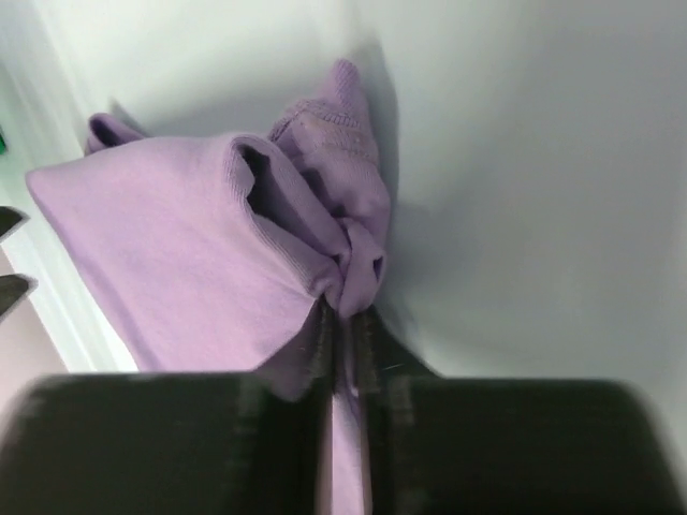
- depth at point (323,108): 0.125 m.
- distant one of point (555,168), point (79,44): Point (79,44).
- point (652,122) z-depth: 0.081 m.
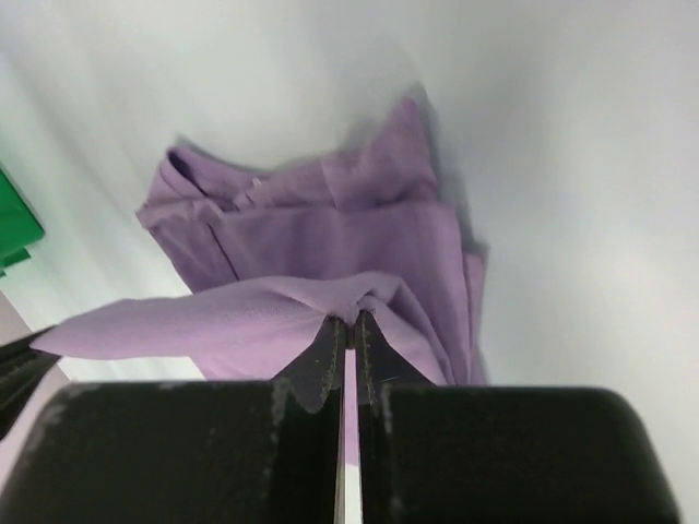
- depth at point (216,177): 0.267 m.
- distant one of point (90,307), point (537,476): Point (90,307).
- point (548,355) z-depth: 0.214 m.
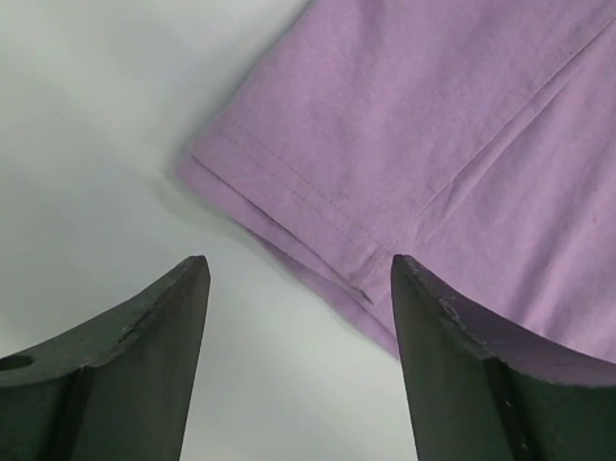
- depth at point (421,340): 0.118 m.
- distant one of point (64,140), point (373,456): Point (373,456).
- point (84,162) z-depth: 0.208 m.
